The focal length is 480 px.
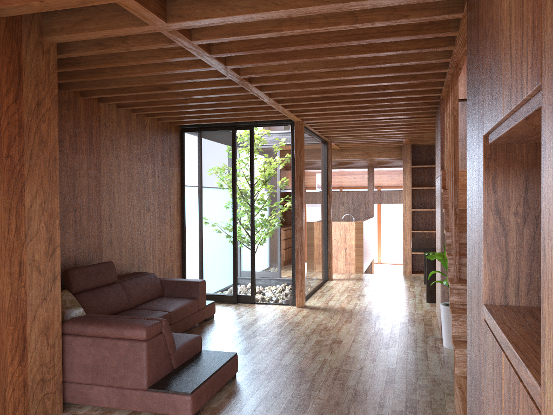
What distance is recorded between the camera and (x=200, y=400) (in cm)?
293

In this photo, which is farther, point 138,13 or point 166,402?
point 166,402

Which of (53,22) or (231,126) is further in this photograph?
(231,126)

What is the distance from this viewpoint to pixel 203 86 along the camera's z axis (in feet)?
13.5

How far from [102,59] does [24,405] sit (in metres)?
2.30

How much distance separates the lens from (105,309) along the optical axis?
4.15 metres

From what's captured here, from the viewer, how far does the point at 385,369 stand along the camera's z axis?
3.72 m

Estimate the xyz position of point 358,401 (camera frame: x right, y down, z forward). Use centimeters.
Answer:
(49, 125, 314)

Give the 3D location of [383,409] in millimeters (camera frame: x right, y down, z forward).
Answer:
(622, 1252, 3013)

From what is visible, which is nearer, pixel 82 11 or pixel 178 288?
pixel 82 11

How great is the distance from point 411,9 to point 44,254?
2.52m

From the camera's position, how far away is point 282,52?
335 cm

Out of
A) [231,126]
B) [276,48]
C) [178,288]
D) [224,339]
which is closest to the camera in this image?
[276,48]

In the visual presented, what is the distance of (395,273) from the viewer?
11.5 m

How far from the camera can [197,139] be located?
627 centimetres

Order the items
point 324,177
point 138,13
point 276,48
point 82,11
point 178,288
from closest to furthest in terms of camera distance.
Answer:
point 138,13 → point 82,11 → point 276,48 → point 178,288 → point 324,177

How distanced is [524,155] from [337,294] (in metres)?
5.16

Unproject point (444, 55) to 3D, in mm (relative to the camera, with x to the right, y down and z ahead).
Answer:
(1120, -1077, 3345)

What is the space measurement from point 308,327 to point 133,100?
113 inches

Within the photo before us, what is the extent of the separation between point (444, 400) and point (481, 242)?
1730mm

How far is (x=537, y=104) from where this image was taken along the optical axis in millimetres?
1094

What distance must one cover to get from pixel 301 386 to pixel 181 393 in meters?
0.94

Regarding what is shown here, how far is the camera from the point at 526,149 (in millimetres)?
1780
